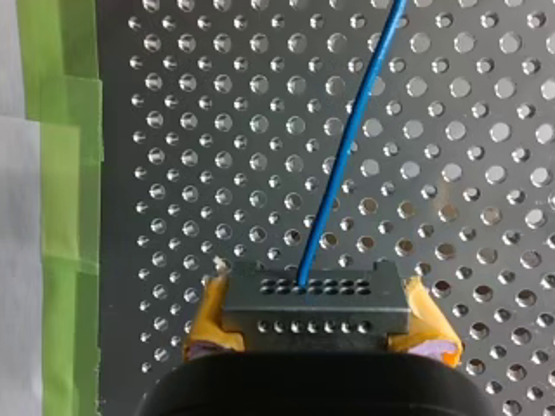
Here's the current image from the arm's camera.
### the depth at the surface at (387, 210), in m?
Roughly 0.265 m.

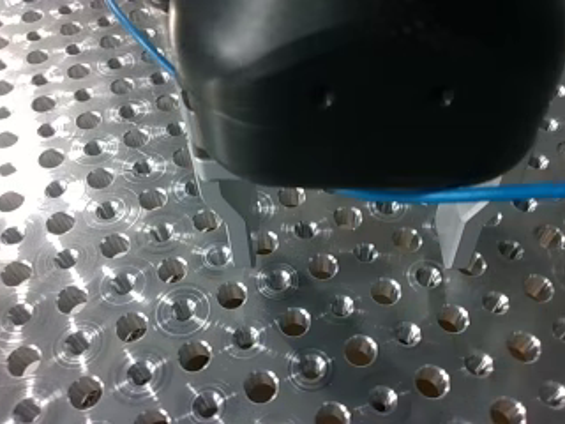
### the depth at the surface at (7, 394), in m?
Roughly 0.142 m.

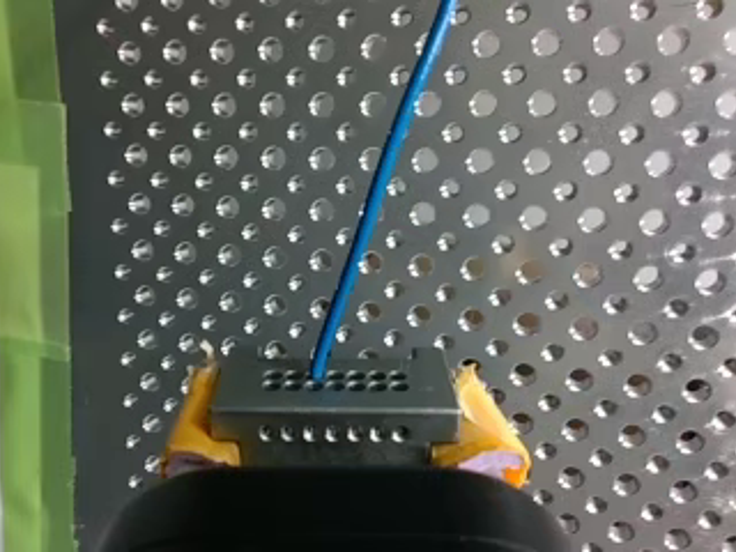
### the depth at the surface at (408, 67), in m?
Roughly 0.257 m.

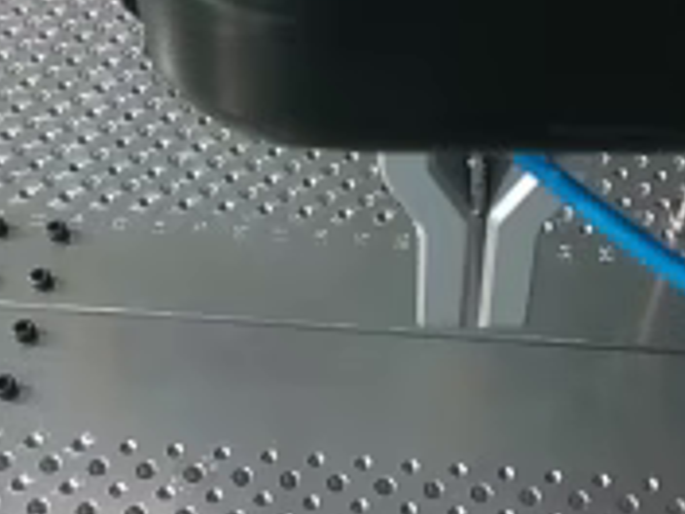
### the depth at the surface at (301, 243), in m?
Roughly 0.576 m.

